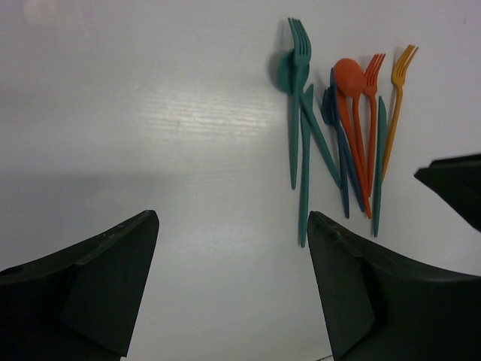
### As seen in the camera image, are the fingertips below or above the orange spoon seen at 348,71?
below

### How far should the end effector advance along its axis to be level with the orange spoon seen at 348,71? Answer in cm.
~22 centimetres

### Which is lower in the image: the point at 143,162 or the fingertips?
the fingertips

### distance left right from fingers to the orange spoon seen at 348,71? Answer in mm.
125 millimetres to the right

